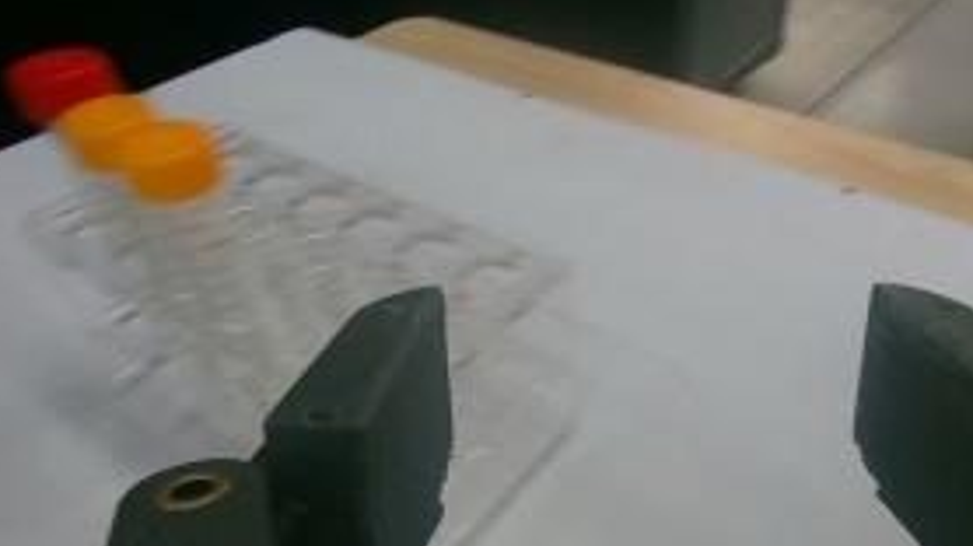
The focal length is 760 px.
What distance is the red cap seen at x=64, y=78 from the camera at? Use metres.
The red cap seen at x=64, y=78 sits about 0.187 metres away.
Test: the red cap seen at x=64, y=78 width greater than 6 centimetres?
no
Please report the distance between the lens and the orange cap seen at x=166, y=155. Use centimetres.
Depth: 16.8 centimetres.
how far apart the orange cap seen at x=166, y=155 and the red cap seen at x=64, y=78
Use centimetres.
They're about 4.7 centimetres apart.
